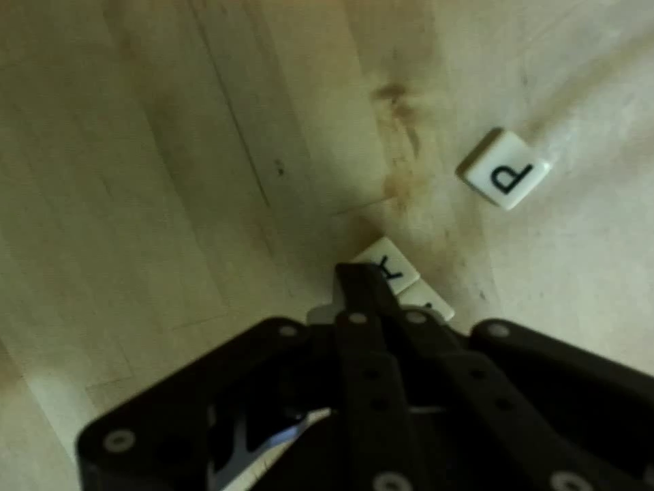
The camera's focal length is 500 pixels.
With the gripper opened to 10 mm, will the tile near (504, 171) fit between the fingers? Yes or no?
no

